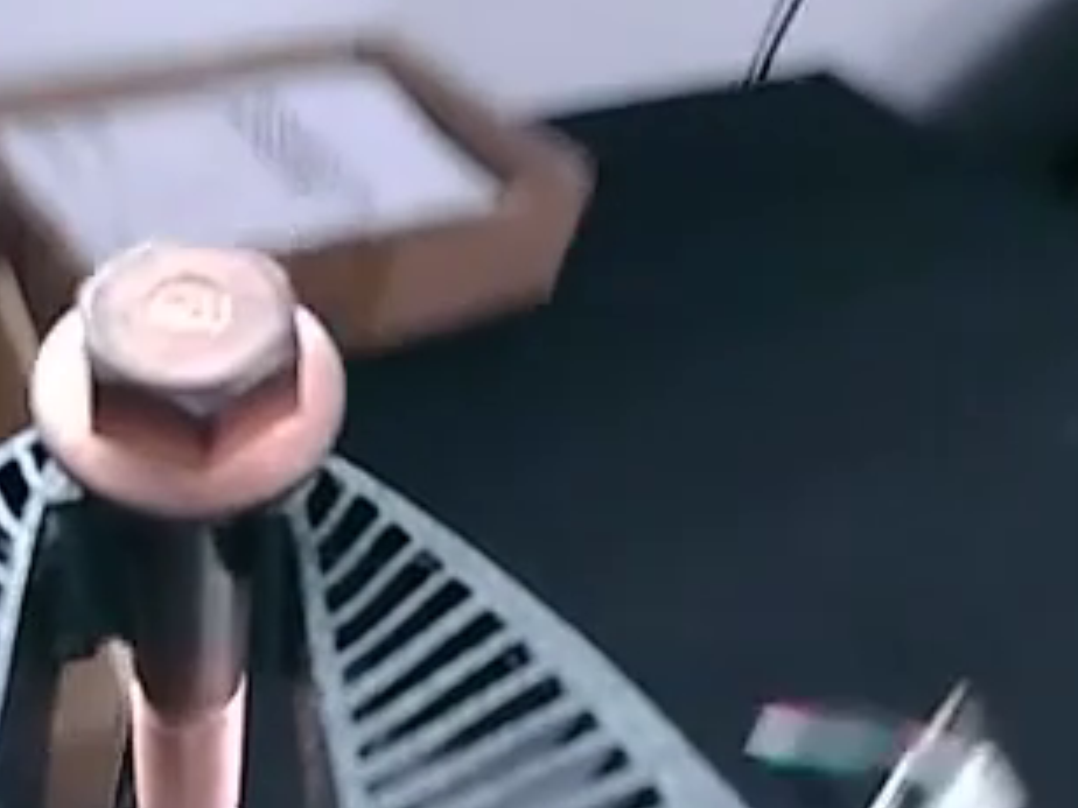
I'd like the distance from the camera to the bolt. I need it in centimeters. No need to be exact. Tell me briefly.
Answer:
Measured from the camera, the bolt is 11 cm away.
Depth estimate for the cardboard box located at (428, 281), please. I need it in centimeters. No need to be exact. Answer in a sentence.
Answer:
The cardboard box located at (428, 281) has a depth from the camera of 59 cm.
Please give distance of the cardboard box located at (428, 281) from the bolt located at (187, 327). I need it in centimeters. No need to be exact. Answer in a sentence.
Answer:
The estimated distance from the bolt located at (187, 327) to the cardboard box located at (428, 281) is 49 cm.
